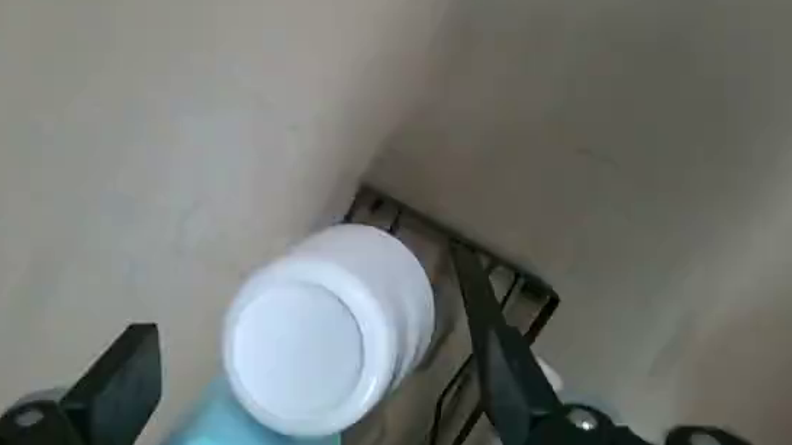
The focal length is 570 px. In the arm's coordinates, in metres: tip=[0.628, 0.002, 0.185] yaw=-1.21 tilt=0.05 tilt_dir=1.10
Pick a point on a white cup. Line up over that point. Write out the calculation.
White cup: pixel (327, 328)
Spot straight below the gripper: (335, 306)
Offset right in the image ≈ -0.002 m
Offset up in the image ≈ -0.007 m
Image right, in the arm's axes = (cos(yaw), sin(yaw)) = (cos(-1.21), sin(-1.21)) = (0.353, -0.936)
Image up, in the arm's axes = (-sin(yaw), cos(yaw)) = (0.936, 0.353)
Move = offset right × image right + offset up × image up = -0.002 × (0.353, -0.936) + (-0.007) × (0.936, 0.353) = (-0.007, -0.001) m
New position = tip + move = (0.628, 0.002) + (-0.007, -0.001) = (0.621, 0.001) m
Distance to move = √((-0.007)² + (-0.001)²) = 0.007 m
Already lined up (within 0.02 m)? 0.007 < 0.02, so yes
